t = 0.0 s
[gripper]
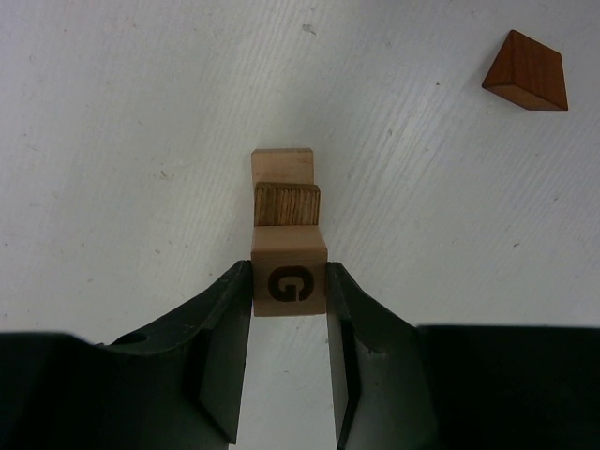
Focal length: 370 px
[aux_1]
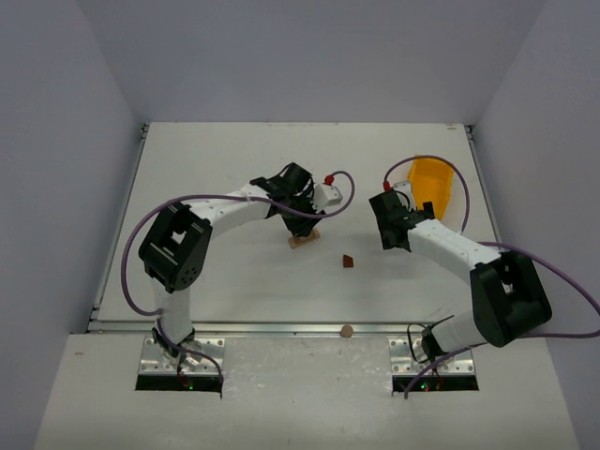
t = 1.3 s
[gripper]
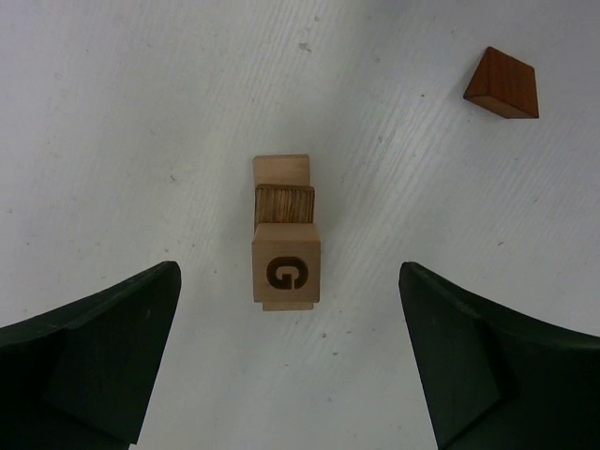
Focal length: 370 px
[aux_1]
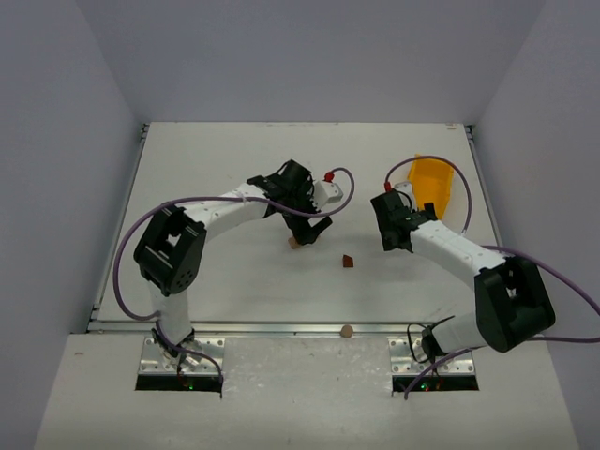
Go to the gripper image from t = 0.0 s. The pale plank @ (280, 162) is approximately 0.6 inches in width.
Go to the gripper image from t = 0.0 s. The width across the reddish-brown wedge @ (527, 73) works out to 1.4 inches.
